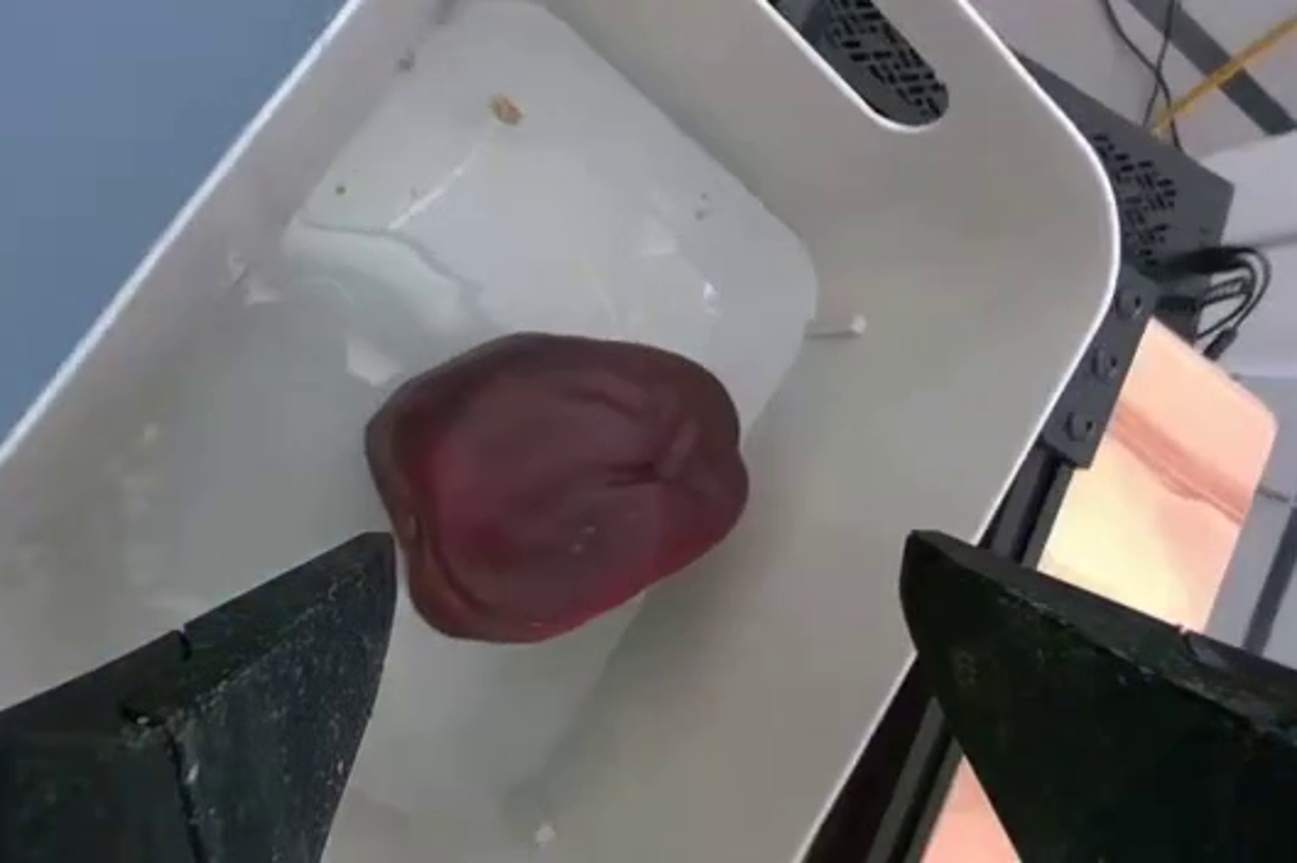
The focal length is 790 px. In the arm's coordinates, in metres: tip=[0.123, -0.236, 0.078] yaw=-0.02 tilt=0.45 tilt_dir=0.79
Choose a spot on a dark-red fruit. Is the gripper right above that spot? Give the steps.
Dark-red fruit: at (555, 484)
Where the gripper would land: (578, 530)
Gap right in the picture: about -0.003 m
Gap up in the picture: about 0.008 m
Picture right, in the arm's axes = (cos(yaw), sin(yaw)) = (cos(-0.02), sin(-0.02)) = (1.000, -0.020)
Picture up, in the arm's axes = (-sin(yaw), cos(yaw)) = (0.020, 1.000)
Move = gap right * picture right + gap up * picture up = -0.003 * (1.000, -0.020) + 0.008 * (0.020, 1.000) = (-0.003, 0.008) m
New position = tip + move = (0.123, -0.236) + (-0.003, 0.008) = (0.120, -0.228) m
Length of the move = sqrt((-0.003)^2 + 0.008^2) = 0.009 m
Lined up (within 0.02 m)? 0.009 < 0.02, so yes
